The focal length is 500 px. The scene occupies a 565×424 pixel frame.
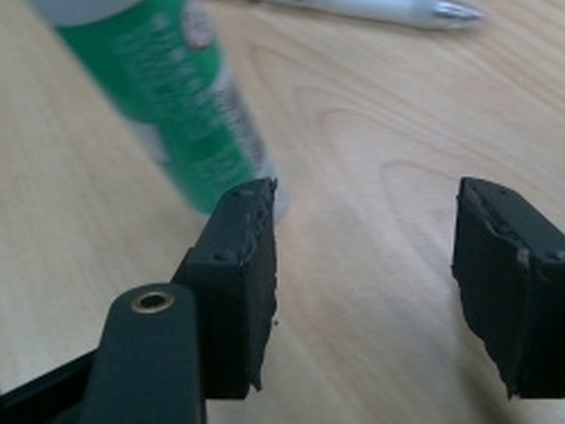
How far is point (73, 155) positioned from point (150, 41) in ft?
0.323

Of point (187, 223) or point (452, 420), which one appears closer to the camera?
point (452, 420)

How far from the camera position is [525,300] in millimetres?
67

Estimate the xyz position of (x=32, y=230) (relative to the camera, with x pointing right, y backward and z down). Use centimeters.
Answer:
(-7.6, -15.8, 0.5)

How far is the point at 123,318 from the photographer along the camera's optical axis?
6.5cm

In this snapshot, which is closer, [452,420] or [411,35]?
[452,420]

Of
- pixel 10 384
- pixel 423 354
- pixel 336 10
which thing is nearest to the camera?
pixel 423 354

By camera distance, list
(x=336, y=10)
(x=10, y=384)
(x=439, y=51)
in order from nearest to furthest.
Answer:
(x=10, y=384), (x=439, y=51), (x=336, y=10)

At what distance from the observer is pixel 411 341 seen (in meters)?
0.108

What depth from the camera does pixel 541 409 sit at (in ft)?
0.306

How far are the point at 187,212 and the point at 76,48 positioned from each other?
0.065 m

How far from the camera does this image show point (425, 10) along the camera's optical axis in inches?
6.09

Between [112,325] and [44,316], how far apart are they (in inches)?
3.45

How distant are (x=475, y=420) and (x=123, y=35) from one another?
0.097m

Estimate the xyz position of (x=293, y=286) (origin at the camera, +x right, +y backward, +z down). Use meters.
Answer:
(0.003, -0.123, 0.018)

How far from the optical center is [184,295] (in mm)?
68

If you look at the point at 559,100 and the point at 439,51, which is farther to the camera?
the point at 439,51

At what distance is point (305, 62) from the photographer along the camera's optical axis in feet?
0.548

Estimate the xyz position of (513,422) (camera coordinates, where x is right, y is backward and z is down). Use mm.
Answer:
(45, -94, 41)

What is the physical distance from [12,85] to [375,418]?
0.191m

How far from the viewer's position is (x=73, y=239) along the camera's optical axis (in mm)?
152

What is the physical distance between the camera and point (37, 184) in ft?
0.555
